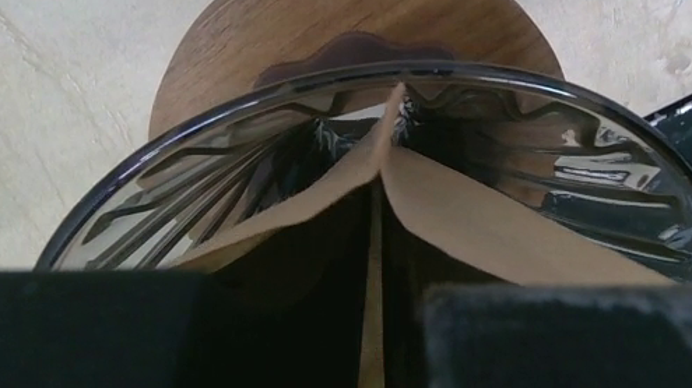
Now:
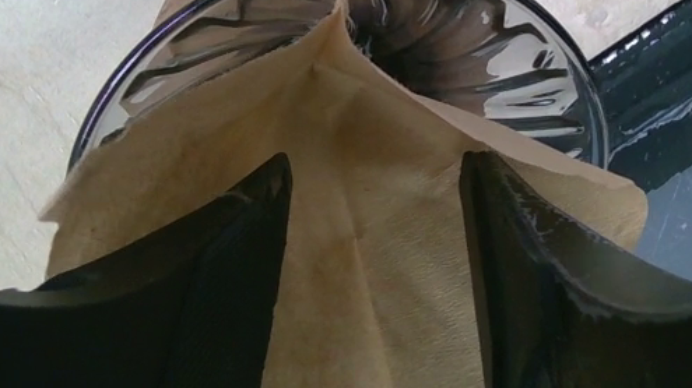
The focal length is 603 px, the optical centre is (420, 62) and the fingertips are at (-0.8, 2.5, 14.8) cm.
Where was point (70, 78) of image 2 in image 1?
[110, 70]
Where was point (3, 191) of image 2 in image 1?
[31, 176]
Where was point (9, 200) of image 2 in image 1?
[36, 185]
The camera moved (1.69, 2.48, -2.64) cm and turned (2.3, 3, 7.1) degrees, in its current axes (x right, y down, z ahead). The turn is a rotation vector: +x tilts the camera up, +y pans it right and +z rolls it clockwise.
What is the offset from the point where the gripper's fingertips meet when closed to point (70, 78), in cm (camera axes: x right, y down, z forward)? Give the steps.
In image 1: (110, 70)
Lens distortion: small
Corrected for the turn = (110, 70) rotated by (-2.3, -3, -7.1) degrees = (73, 136)
Disparity in y = 136 − 78 = 58 px
Pixels from centre = 136 − 62 = 74 px
Depth = (focal length × move down − pixels from centre × move ahead) / disparity = (603 × 2.48 − 74 × (-2.64)) / 58 = (1495.44 − (-195.36)) / 58 = 1690.8 / 58 = 29.2 cm
Right of the camera ≈ -17.1 cm
Down from the camera ≈ 0.8 cm
Offset = (right, down, depth) − fingertips = (-17.1, 0.8, 29.2) − (-0.8, 2.5, 14.8) = (-16.3, -1.7, 14.4) cm
Between the fingers? no
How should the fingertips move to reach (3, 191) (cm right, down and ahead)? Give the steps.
In image 1: (31, 176)
Lens distortion: small
Corrected for the turn = (31, 176) rotated by (-2.3, -3, -7.1) degrees = (0, 257)
Disparity in y = 257 − 191 = 66 px
Pixels from centre = 257 − 62 = 195 px
Depth = (focal length × move down − pixels from centre × move ahead) / disparity = (603 × 2.48 − 195 × (-2.64)) / 66 = (1495.44 − (-514.8)) / 66 = 2010.24 / 66 = 30.5 cm
Right of the camera ≈ -21.3 cm
Down from the camera ≈ 6.6 cm
Offset = (right, down, depth) − fingertips = (-21.3, 6.6, 30.5) − (-0.8, 2.5, 14.8) = (-20.5, 4.1, 15.7) cm
Between the fingers? no
